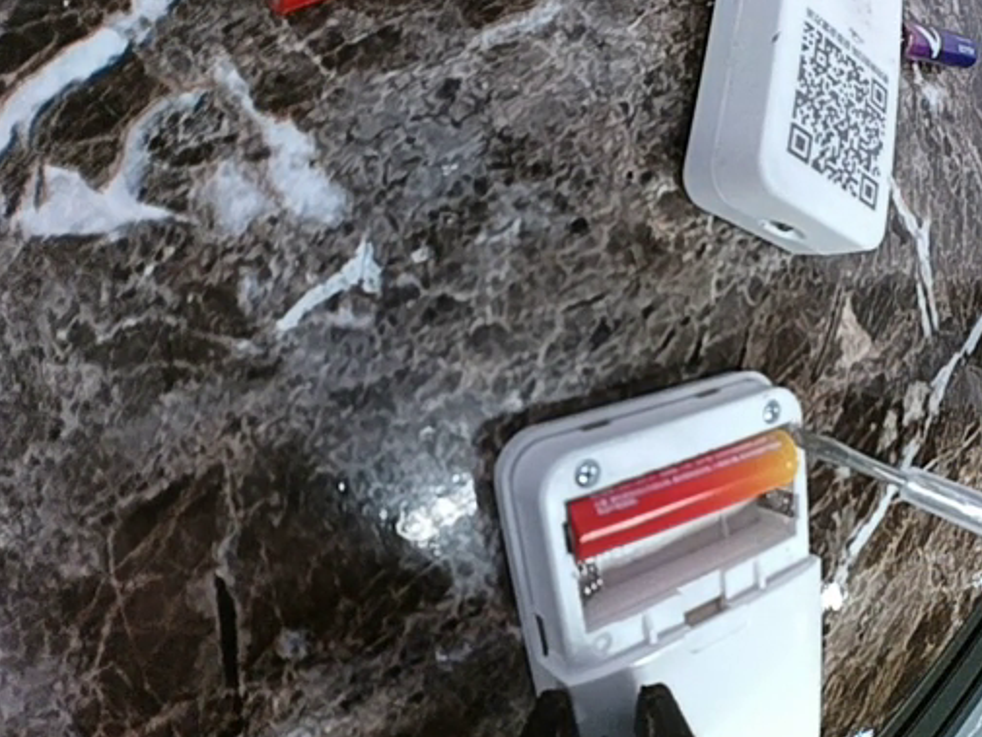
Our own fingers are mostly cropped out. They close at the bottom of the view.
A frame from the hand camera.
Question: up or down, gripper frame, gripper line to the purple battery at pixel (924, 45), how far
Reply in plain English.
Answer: In gripper coordinates, the vertical delta from the gripper's pointing axis to the purple battery at pixel (924, 45) is 10.2 cm up.

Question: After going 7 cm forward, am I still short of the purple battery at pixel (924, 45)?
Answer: Yes.

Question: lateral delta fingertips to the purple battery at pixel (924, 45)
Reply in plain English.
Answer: Relative to the jaws, the side-to-side position of the purple battery at pixel (924, 45) is 8.1 cm right.

